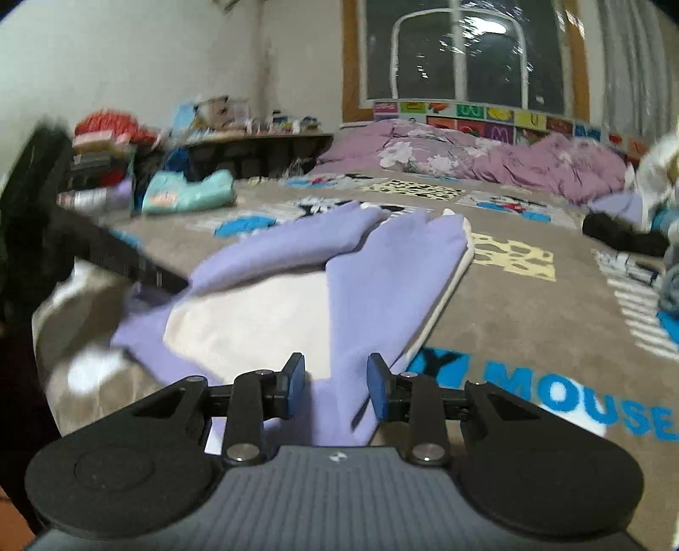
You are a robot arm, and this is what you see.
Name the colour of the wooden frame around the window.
The window frame is brown.
From the camera's point of view, which is nearer: pixel (503,126) or the point located at (255,123)?
Of pixel (503,126) and the point located at (255,123), the one in front from the camera's view is pixel (503,126).
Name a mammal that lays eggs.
The platypus.
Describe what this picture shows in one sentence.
A black gripper faces a lilac and cream garment lying on a patterned blanket, with a cluttered table, a rumpled pinkish-purple cover and a window in the background.
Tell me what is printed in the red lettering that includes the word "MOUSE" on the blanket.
The lettering that includes "MOUSE" is blue, not red.
From this vantage point, how far off is the purple quilt located at (488,157)?
From the viewpoint of this photo, the purple quilt located at (488,157) is 48 inches away.
